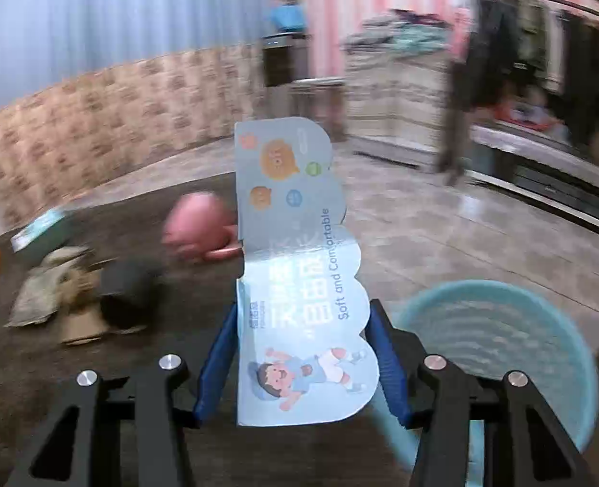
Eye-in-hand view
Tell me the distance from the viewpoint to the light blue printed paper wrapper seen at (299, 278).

129 mm

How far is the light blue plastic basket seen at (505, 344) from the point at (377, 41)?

1958 mm

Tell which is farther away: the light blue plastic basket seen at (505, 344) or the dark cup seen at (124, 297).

The light blue plastic basket

